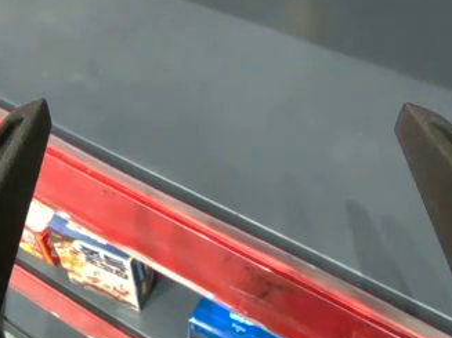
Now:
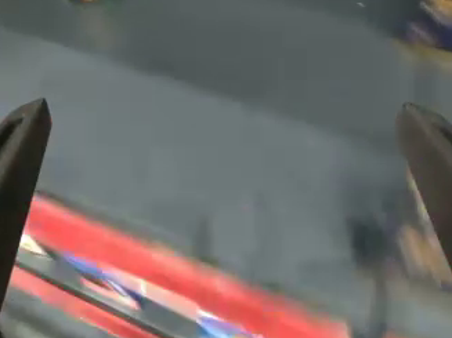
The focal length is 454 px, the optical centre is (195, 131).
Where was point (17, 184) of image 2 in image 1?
on the gripper
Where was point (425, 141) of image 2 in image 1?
on the gripper
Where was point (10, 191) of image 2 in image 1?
on the gripper
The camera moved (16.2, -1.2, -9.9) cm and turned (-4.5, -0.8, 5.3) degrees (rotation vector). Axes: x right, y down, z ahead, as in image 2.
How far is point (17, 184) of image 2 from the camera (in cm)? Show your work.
Same point in image 1: it moves with the camera, so can't triangulate
Depth ~ 10.0 cm
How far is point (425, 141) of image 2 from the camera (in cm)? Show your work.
Same point in image 1: it moves with the camera, so can't triangulate
Depth ~ 10.8 cm
